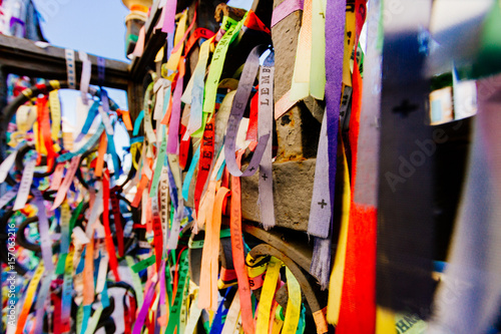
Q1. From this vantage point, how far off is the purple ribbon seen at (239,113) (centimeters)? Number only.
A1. 27.2

